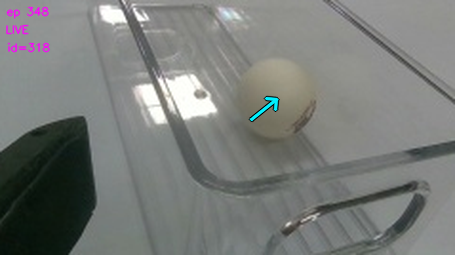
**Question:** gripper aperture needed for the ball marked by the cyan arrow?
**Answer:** That'd be about 0.038 metres.

